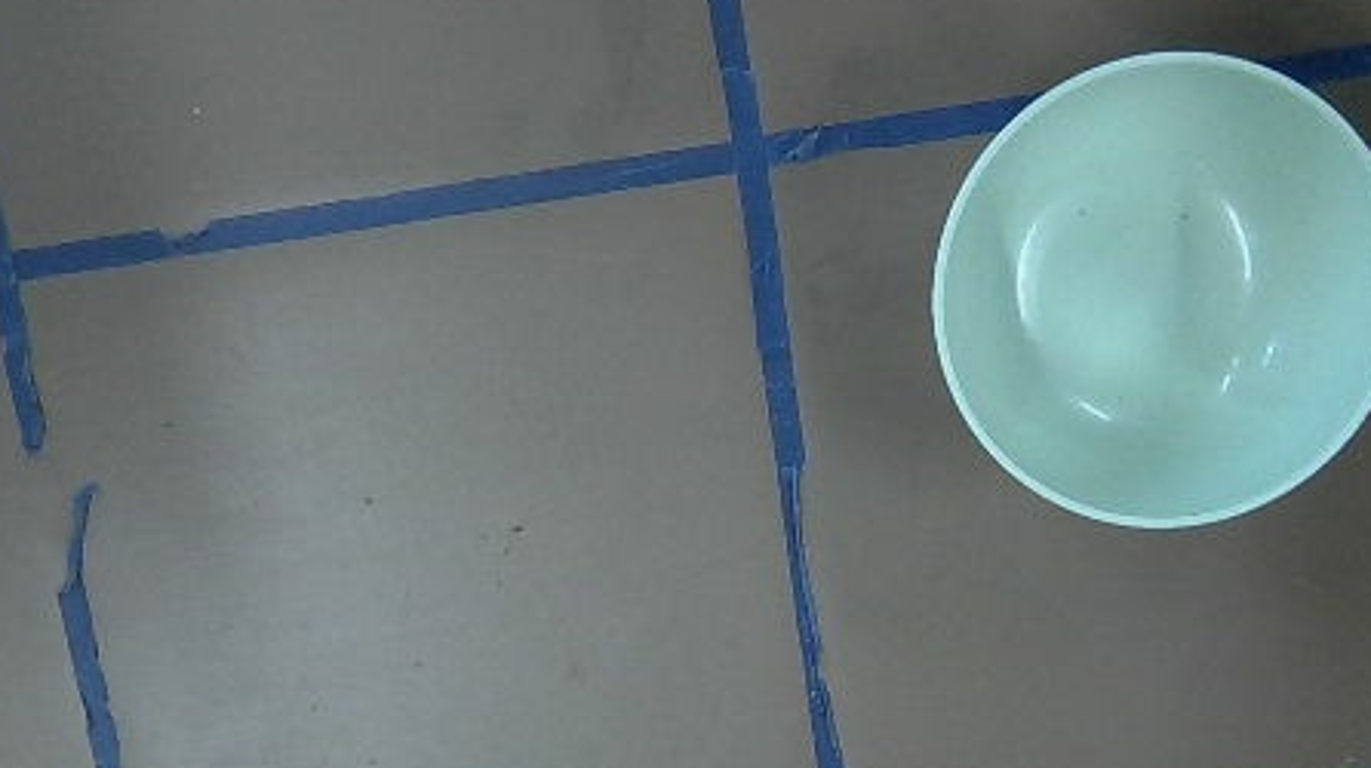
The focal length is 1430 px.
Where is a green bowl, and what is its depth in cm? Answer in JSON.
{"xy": [1169, 268], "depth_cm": 45.7}
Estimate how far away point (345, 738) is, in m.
0.489
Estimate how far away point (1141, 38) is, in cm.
45.1
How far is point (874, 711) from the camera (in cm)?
48.7
